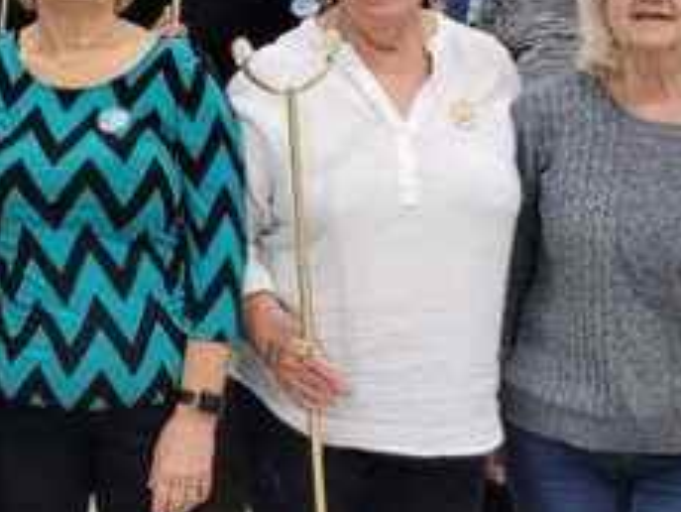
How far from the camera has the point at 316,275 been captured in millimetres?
2476

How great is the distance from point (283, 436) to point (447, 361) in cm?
27

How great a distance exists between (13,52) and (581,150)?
0.74m

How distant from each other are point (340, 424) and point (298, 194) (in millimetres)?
306

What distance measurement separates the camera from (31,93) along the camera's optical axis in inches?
94.6

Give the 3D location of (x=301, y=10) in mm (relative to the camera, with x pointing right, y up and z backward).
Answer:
(-63, 391, -3009)

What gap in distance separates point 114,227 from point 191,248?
0.36 feet

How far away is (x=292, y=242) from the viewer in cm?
251

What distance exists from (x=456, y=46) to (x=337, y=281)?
0.37 m

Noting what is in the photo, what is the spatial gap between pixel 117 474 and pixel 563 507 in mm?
585

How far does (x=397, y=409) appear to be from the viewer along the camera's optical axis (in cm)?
245

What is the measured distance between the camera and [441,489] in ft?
8.27

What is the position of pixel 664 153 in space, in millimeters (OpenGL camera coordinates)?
(406, 131, -2435)

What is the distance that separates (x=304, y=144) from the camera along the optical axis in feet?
8.09

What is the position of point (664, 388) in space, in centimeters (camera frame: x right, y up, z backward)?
(40, -17, -244)

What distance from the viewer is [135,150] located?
7.81ft

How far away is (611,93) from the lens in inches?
97.7

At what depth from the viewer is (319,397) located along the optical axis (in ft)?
7.98
